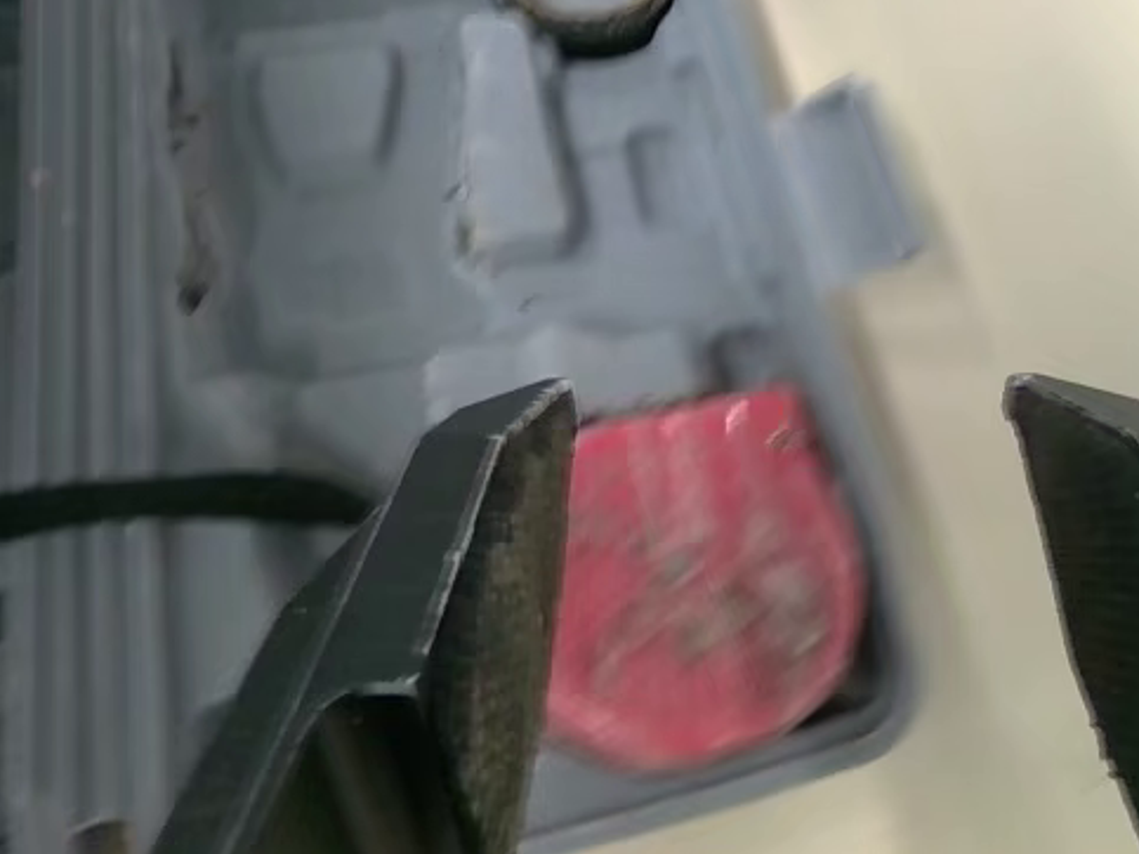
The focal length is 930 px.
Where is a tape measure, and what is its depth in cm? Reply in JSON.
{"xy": [706, 579], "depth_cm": 15.3}
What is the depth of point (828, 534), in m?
0.158
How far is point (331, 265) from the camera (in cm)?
16.9
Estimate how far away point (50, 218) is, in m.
0.161
